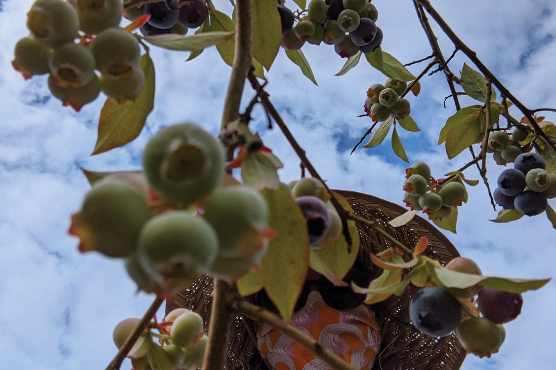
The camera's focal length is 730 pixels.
The width across the cluster of green berries located at <174, 214> works out to 1 inch.
In this image, the depth of the dark purple berry located at <315, 217> is roughly 7 inches.
